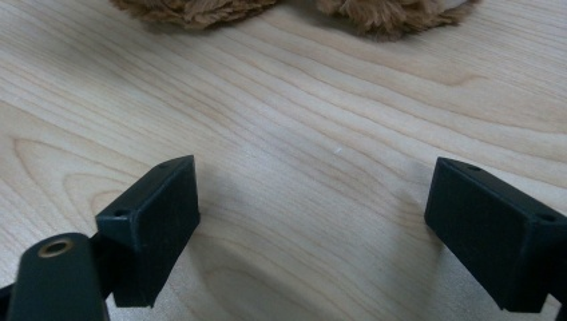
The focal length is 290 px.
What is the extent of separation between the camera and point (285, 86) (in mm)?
132

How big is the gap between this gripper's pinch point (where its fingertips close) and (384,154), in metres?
0.034

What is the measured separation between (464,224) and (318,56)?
0.320 ft

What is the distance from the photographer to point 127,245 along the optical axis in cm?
6.1

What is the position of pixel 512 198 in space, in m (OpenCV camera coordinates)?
(0.052, 0.008, 0.065)

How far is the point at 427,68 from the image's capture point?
0.136m

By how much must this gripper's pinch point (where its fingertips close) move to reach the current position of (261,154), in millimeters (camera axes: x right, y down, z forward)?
(-17, -11, 4)

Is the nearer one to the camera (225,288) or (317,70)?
(225,288)

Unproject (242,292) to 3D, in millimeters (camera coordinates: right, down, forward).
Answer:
(-13, 43, 94)

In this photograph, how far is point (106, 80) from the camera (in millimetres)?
134

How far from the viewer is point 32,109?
12.7 centimetres

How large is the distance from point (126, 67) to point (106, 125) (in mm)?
32

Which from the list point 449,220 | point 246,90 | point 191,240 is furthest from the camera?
point 246,90

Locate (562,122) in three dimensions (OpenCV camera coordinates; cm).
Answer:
(12.0, -1.7, 12.3)

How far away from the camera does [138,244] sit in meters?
0.062

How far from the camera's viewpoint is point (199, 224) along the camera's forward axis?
10.6 centimetres

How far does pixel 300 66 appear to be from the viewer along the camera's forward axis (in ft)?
0.450

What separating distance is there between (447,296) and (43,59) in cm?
19.8

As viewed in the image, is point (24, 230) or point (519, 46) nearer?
point (24, 230)

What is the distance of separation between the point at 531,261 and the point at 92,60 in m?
0.178

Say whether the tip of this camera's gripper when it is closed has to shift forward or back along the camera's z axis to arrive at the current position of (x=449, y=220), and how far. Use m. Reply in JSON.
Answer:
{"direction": "back", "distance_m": 0.031}

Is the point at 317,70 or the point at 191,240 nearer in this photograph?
the point at 191,240

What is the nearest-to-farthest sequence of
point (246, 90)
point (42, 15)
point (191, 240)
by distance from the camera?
1. point (191, 240)
2. point (246, 90)
3. point (42, 15)

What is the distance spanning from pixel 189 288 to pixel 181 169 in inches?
1.65

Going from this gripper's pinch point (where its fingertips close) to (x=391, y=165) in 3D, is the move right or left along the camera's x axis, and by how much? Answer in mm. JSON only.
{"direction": "right", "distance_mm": 34}

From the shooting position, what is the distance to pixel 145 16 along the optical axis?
5.61 inches

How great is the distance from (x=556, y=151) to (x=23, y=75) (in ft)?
0.774
